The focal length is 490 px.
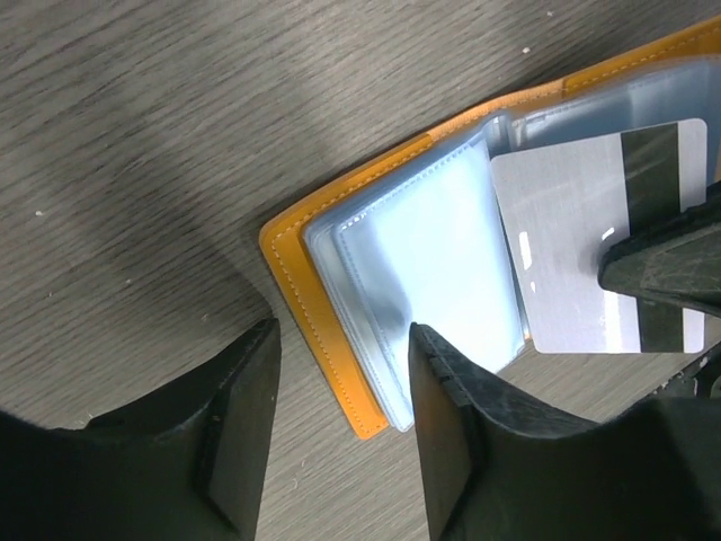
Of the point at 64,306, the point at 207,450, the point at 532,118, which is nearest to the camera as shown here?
the point at 207,450

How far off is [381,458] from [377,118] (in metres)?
0.14

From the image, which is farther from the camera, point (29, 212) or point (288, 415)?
point (288, 415)

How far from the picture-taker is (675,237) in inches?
5.29

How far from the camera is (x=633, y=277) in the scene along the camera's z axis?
0.15 metres

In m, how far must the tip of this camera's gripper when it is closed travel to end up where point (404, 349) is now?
0.03

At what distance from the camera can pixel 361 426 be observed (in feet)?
0.59

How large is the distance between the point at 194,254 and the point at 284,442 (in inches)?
3.29

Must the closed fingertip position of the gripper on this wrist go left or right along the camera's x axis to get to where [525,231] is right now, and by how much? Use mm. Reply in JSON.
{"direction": "right", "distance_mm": 59}

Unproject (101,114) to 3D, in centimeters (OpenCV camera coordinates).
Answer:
(-5.7, -3.4, 10.5)

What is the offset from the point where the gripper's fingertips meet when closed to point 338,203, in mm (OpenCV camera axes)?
(0, -37, -16)

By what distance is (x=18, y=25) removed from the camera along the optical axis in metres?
0.09

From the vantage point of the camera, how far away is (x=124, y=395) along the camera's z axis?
139mm

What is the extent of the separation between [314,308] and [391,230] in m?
0.03

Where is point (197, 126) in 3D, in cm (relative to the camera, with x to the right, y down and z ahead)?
(-3.9, -3.4, 11.5)

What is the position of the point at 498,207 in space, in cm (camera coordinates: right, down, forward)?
(4.3, -2.0, 15.5)

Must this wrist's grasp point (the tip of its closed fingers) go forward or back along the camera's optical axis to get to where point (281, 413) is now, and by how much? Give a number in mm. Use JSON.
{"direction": "forward", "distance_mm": 20}

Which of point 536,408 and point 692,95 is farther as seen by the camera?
point 692,95

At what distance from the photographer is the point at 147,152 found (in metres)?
0.11

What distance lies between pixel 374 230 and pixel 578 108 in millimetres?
69

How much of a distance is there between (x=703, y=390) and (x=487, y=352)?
21.4 centimetres

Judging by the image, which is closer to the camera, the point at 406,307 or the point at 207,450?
the point at 207,450

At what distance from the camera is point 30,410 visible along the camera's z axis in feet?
0.42

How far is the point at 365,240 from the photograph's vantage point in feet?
0.44

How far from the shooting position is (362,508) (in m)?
0.22

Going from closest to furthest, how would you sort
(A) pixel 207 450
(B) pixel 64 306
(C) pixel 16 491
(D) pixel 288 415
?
(C) pixel 16 491 → (A) pixel 207 450 → (B) pixel 64 306 → (D) pixel 288 415

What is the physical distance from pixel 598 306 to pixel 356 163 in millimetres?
95
